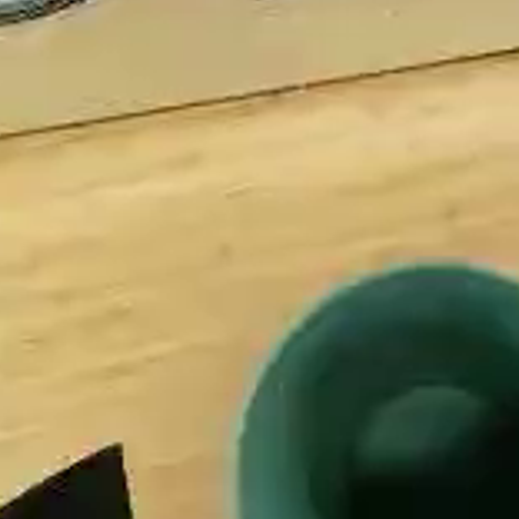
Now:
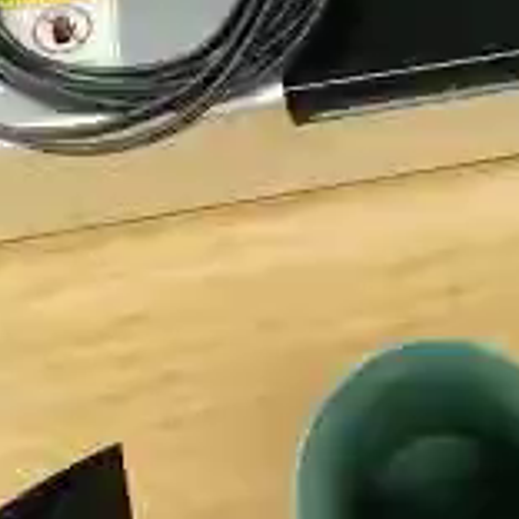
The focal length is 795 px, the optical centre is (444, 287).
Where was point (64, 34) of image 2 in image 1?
out of view
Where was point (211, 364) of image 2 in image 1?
[164, 300]
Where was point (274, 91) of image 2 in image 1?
out of view
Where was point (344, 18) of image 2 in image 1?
out of view
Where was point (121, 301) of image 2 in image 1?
[55, 224]
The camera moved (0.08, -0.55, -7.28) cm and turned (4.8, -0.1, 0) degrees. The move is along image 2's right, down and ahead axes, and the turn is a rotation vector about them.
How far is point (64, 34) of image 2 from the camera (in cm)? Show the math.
Same point in image 1: out of view, so can't triangulate
Depth by eye ≈ 35.3 cm
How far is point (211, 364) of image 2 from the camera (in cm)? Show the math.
Same point in image 1: (164, 300)
Lens distortion: small
With the camera's turn undone = (164, 300) rotated by (-4.8, 0.1, 0) degrees = (164, 367)
Parallax in x = 164 - 211 = -47 px
Pixels from centre = 164 - 444 = -280 px
Depth = (focal length * move right - pixels from centre * move ahead) / parallax = (795 * 0.08 - (-280) * (-7.28)) / (-47) = (63.6 - 2038.4) / (-47) = -1974.8 / (-47) = 42.0 cm
